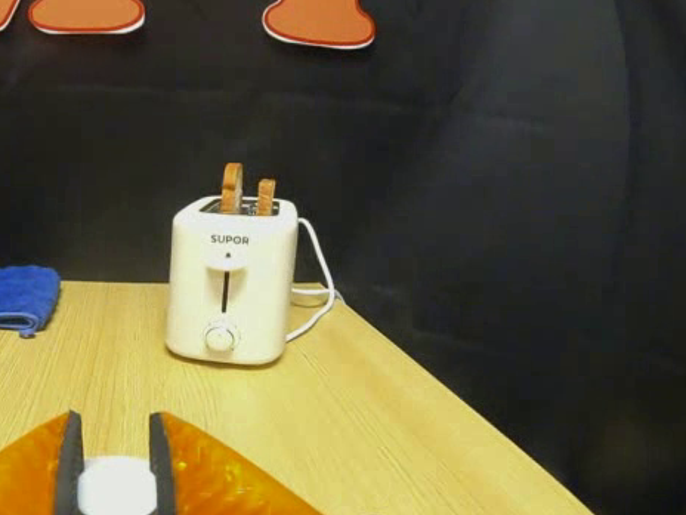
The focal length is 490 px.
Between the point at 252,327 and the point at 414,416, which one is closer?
the point at 414,416

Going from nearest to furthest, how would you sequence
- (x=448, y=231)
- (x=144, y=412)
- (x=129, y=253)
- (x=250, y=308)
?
(x=144, y=412) < (x=250, y=308) < (x=129, y=253) < (x=448, y=231)

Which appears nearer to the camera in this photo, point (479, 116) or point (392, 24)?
point (392, 24)

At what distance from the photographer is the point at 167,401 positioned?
1.242ft

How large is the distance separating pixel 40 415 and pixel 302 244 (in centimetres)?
45.6

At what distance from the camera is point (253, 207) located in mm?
547

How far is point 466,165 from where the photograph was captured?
0.668 meters

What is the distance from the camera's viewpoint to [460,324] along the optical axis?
2.370 ft

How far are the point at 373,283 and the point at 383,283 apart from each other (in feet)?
0.054

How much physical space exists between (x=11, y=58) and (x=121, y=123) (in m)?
0.183

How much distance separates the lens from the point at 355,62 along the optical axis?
0.588 m

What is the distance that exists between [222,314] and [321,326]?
179mm

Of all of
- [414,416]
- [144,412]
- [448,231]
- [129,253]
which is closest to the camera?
[144,412]

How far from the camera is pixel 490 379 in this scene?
0.713 m

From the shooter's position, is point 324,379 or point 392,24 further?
point 392,24

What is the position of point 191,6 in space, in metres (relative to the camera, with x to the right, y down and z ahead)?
(-0.158, -0.354, 0.493)

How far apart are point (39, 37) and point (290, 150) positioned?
14.74 inches

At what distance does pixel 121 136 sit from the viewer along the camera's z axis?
534mm

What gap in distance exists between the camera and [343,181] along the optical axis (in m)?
0.659

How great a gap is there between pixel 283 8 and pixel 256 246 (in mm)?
356

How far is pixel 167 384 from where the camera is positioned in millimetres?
407

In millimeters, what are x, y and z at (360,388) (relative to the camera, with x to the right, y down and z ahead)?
(26, 138, 443)

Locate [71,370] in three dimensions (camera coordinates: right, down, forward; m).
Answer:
(-0.249, 0.132, 0.389)
